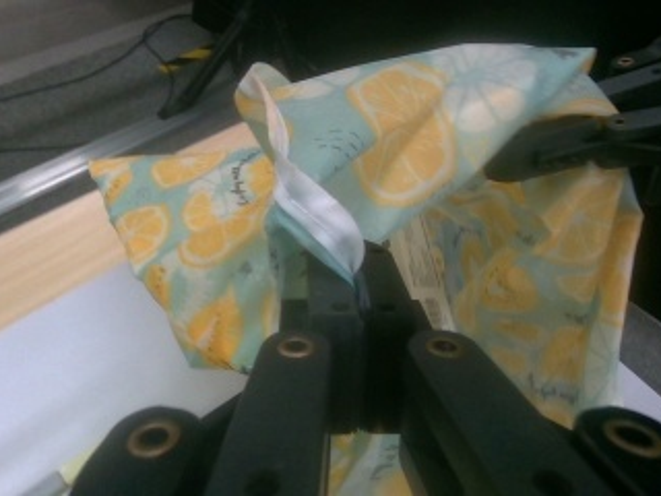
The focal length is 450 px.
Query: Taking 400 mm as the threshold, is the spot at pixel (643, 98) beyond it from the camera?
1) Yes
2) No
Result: 2
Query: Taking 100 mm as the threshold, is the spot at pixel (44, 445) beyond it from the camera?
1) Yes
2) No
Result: 1
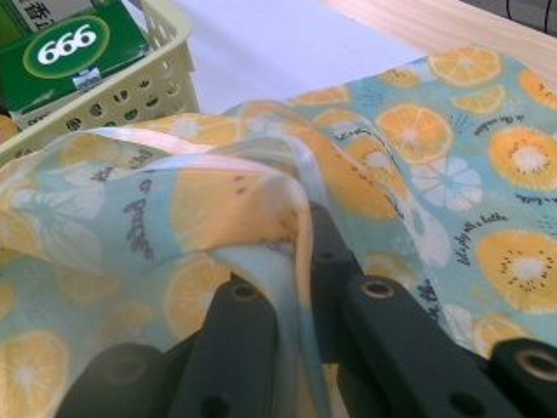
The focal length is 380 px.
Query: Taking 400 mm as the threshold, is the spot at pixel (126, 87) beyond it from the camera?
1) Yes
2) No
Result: 2
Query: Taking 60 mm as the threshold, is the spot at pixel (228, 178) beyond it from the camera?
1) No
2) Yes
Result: 2
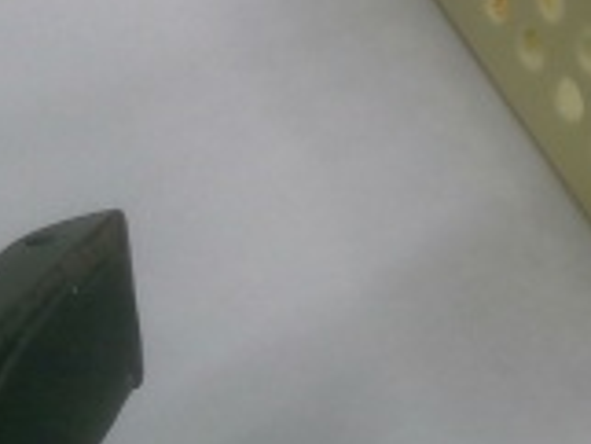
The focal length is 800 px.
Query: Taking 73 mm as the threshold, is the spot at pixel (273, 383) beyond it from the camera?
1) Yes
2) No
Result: 1
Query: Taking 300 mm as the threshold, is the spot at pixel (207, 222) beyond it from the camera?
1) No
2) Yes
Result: 1
